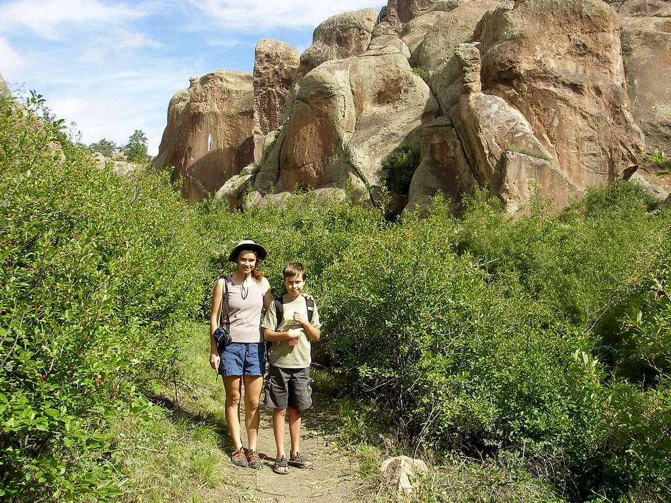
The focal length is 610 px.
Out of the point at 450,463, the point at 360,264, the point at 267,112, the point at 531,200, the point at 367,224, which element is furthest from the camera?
the point at 267,112

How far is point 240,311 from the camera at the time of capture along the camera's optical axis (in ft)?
18.0

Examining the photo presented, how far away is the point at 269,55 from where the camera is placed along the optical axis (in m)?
30.7

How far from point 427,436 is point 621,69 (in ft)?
59.2

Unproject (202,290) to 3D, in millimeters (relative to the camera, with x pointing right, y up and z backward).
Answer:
(-1414, -415, -6504)

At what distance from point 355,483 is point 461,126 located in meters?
15.8

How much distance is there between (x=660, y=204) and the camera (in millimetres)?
17750

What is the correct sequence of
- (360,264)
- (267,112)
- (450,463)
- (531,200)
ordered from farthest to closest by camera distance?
(267,112) > (531,200) > (360,264) > (450,463)

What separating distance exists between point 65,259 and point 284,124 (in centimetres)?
2256

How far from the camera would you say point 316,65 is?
2900 cm

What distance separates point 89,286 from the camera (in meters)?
4.04

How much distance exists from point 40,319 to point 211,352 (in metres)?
2.08

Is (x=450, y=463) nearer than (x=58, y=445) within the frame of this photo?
No

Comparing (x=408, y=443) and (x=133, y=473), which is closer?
(x=133, y=473)

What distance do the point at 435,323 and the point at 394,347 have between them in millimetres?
650

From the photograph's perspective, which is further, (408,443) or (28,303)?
(408,443)

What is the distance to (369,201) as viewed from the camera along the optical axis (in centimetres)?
2061

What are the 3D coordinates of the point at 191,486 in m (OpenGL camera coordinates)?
(-1.17, -1.91, -4.96)

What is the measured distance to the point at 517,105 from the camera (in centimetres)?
1900

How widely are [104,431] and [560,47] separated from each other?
19094mm

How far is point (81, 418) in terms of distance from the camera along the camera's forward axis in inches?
129

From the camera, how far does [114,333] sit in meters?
3.83

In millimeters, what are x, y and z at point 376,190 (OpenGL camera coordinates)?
(1422, 2128, -21203)
